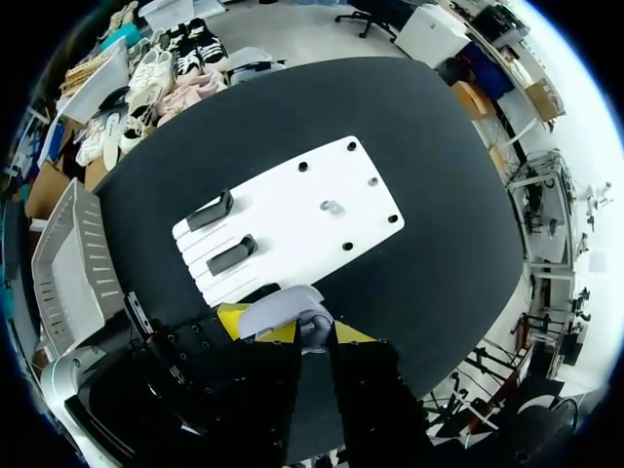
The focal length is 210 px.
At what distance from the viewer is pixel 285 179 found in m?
0.260

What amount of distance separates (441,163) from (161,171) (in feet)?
1.590

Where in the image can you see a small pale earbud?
[314, 328]

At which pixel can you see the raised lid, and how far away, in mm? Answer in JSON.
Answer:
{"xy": [277, 311], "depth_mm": 88}

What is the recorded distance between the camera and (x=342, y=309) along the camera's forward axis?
0.278 metres

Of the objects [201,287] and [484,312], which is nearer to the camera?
[201,287]

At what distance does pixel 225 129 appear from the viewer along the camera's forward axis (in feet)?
0.839

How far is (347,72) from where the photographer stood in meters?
0.292

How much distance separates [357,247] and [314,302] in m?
0.192

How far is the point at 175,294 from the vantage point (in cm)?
23.8

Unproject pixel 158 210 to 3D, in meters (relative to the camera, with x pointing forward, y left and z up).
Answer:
(0.237, 0.234, 0.051)

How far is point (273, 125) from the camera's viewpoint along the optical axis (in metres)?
0.267

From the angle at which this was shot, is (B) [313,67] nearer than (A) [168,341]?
No

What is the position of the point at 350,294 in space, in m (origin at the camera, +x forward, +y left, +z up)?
(0.280, -0.048, -0.070)

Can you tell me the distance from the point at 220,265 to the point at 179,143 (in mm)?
212

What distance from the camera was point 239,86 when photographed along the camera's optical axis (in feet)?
0.851

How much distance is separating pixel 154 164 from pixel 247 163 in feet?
0.542

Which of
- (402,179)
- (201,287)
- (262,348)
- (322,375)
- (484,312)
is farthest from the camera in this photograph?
(484,312)

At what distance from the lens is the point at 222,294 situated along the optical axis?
24.4 centimetres
